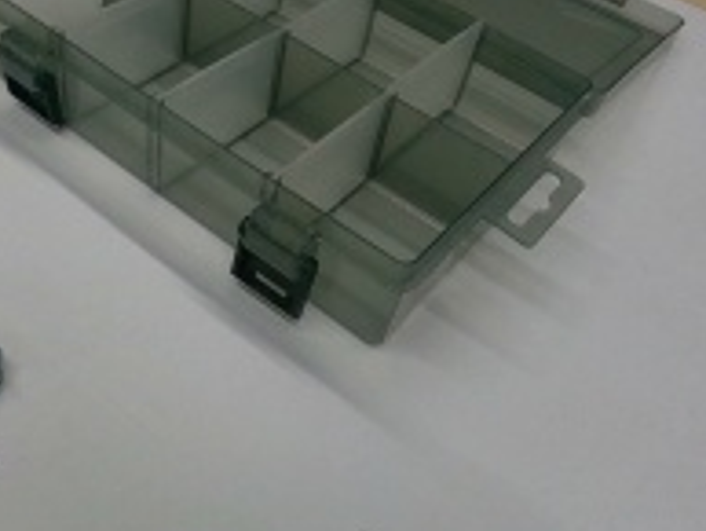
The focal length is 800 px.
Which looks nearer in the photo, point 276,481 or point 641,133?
point 276,481

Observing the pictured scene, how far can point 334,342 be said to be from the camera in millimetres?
250

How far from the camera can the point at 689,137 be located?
1.182 feet

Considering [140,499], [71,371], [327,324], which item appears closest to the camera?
[140,499]

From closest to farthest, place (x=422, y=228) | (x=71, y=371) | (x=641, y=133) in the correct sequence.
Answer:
1. (x=71, y=371)
2. (x=422, y=228)
3. (x=641, y=133)

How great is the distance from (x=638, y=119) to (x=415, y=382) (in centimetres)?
18.6

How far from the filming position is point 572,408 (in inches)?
9.92

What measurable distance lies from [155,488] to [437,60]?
17.9 centimetres

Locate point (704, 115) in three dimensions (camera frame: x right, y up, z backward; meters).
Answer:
(0.158, 0.068, -0.374)

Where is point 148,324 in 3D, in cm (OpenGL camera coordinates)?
(-6.3, -1.8, -24.0)

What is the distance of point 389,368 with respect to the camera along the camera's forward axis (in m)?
0.248

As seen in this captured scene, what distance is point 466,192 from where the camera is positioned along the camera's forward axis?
10.86 inches

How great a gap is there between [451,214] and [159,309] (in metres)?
0.108

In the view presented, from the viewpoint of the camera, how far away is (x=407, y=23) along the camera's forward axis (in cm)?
33.2

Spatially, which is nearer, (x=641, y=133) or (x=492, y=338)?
(x=492, y=338)

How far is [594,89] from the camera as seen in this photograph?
1.000ft

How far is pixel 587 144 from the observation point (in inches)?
13.51

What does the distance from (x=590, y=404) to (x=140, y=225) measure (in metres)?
0.156

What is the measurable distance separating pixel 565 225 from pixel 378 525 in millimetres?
145

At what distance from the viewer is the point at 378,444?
0.753ft

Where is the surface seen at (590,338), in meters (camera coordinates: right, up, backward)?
(0.078, -0.024, -0.272)

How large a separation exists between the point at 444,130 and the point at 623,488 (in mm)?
123

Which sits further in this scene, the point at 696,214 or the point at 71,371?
the point at 696,214
